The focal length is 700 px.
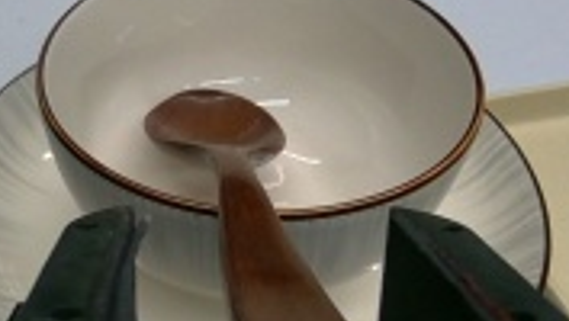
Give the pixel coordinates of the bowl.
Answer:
(261, 101)

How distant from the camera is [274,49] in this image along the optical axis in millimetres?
294

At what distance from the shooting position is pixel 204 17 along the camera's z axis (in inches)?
11.29

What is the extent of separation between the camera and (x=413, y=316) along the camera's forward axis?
9.3cm

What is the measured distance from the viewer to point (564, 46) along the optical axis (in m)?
0.446

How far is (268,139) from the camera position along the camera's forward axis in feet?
0.815

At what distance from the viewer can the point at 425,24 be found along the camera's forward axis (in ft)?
0.894

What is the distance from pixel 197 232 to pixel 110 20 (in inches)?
4.27

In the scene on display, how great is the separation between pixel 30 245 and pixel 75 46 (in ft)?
0.247

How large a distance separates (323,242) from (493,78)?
231 mm

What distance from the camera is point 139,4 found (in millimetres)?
274

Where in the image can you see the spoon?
(258, 258)

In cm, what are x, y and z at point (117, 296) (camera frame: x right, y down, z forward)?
(-2.1, 1.7, 8.3)

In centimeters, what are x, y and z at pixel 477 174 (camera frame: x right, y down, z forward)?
(7.4, 0.6, 28.4)

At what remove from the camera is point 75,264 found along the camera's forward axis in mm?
83

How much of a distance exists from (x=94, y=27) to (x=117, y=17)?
1.1cm
